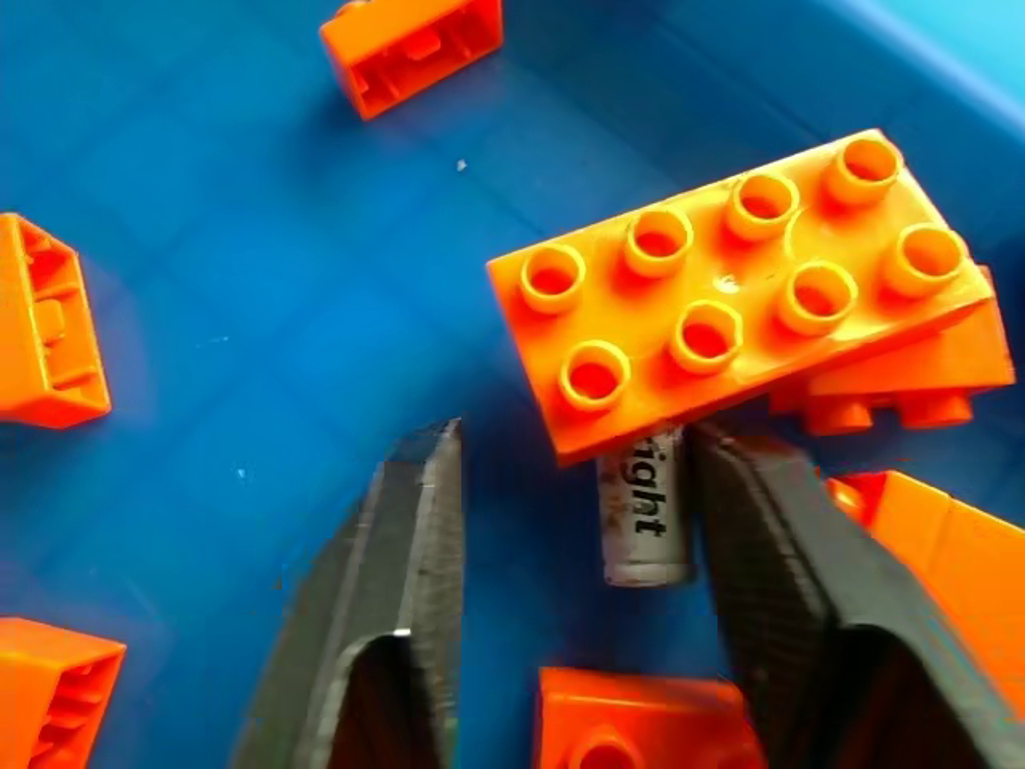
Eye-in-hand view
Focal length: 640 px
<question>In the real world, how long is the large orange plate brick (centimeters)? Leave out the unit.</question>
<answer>6.0</answer>
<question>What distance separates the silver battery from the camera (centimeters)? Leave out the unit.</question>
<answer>8.9</answer>
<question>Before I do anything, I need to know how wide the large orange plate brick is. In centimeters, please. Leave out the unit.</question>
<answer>2.8</answer>
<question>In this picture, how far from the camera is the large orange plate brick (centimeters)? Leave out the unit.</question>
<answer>8.5</answer>
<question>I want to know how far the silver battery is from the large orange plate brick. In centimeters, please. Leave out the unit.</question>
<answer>3.3</answer>
